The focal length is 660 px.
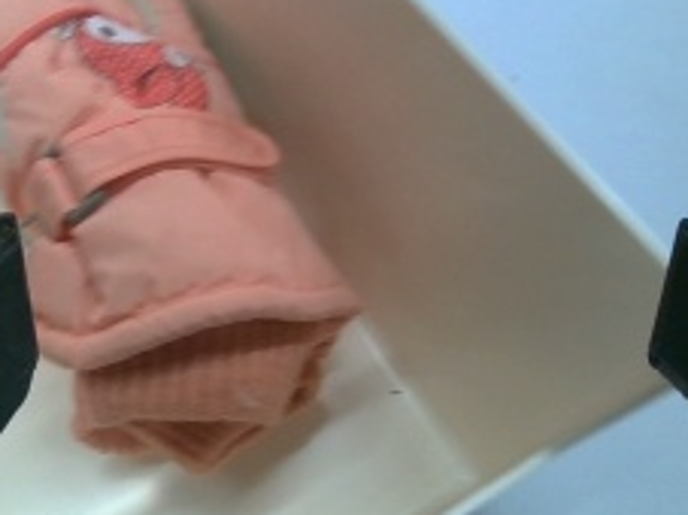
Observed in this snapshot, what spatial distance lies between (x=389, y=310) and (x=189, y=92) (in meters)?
0.103

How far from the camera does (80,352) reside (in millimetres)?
156

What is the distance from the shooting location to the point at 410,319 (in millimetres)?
230

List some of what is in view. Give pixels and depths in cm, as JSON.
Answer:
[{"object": "white open box", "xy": [447, 231], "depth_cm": 19.0}]

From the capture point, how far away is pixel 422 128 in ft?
0.586

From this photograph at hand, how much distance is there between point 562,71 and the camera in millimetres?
348

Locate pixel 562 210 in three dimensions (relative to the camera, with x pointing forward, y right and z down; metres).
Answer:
(0.149, 0.048, -0.010)

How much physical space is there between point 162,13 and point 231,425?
16.1cm

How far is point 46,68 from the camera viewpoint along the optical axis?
183 mm

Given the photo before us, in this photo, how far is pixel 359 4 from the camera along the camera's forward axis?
17.7 centimetres

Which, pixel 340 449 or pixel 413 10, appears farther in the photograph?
pixel 340 449

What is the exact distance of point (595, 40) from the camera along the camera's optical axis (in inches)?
14.26

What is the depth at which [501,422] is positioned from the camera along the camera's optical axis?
0.208 metres

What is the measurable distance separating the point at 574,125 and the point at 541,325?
0.619ft

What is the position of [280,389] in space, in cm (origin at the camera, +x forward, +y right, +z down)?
(17.6, -1.7, 3.5)

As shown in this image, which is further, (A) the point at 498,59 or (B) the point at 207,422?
(A) the point at 498,59

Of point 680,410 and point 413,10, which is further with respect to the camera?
point 680,410

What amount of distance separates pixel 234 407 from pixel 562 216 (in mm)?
92
